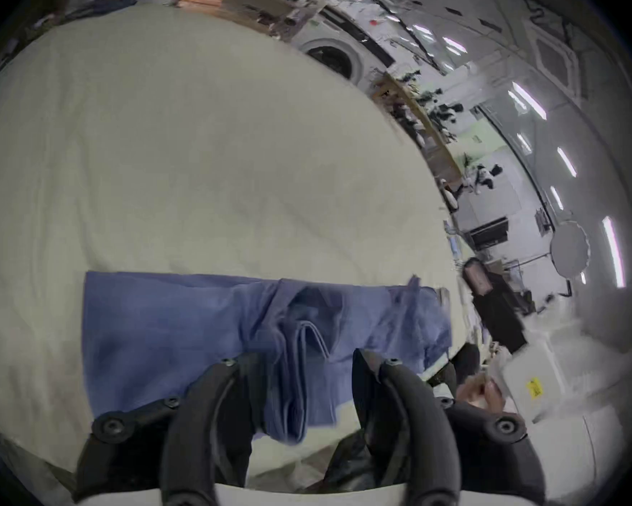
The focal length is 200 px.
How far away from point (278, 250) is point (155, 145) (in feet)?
0.548

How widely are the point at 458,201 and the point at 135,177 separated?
5432 millimetres

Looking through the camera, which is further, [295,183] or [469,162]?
[469,162]

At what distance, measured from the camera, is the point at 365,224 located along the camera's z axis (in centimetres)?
31.7

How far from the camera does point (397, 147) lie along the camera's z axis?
666mm

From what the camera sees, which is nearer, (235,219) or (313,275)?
(235,219)

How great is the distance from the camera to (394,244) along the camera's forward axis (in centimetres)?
36.5

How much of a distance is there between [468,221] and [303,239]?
17.316ft

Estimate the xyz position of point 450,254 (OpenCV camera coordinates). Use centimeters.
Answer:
(51.7, 0.3, 68.3)

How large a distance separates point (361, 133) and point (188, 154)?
449mm

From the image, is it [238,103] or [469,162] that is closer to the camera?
[238,103]

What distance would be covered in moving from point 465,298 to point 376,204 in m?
0.627

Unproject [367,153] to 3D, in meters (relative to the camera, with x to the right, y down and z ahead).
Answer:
(0.122, -0.236, 0.439)

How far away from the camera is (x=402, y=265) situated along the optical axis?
0.361 metres

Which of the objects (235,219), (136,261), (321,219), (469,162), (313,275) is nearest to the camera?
(136,261)

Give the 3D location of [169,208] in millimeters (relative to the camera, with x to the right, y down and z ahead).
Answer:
(-121, -39, 139)

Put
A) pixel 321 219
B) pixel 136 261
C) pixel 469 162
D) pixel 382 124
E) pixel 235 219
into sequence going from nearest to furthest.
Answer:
pixel 136 261
pixel 235 219
pixel 321 219
pixel 382 124
pixel 469 162

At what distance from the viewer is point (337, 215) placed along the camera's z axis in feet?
0.906

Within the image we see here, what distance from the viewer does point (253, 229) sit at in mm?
186

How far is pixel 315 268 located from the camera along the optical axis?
0.220 m

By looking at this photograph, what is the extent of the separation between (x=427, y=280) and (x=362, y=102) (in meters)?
0.695

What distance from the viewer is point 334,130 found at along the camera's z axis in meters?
0.375

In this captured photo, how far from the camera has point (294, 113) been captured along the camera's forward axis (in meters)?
0.305
